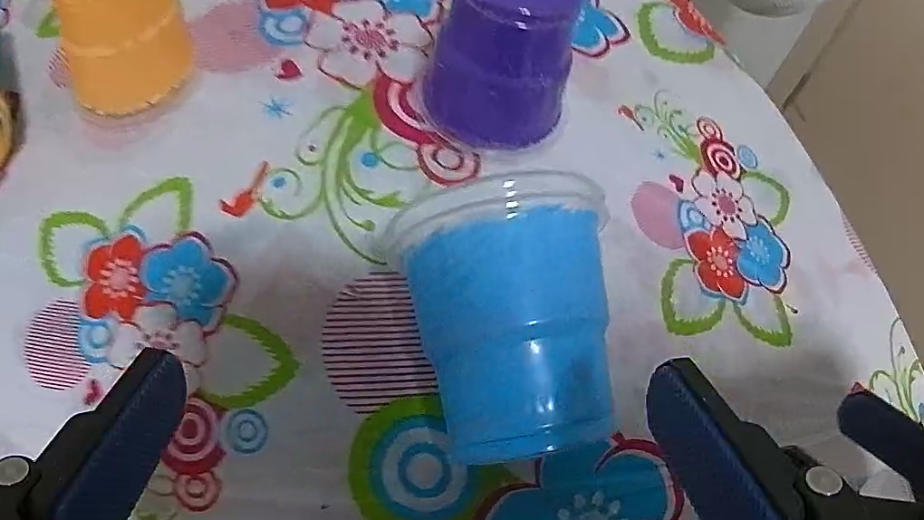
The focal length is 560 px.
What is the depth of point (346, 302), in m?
0.213
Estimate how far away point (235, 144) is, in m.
0.251
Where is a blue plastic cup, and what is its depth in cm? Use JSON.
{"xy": [498, 258], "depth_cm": 15.9}
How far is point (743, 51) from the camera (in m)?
1.102
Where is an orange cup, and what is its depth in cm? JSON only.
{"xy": [126, 45], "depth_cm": 21.9}
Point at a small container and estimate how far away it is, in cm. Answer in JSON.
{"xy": [494, 87], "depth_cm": 22.9}
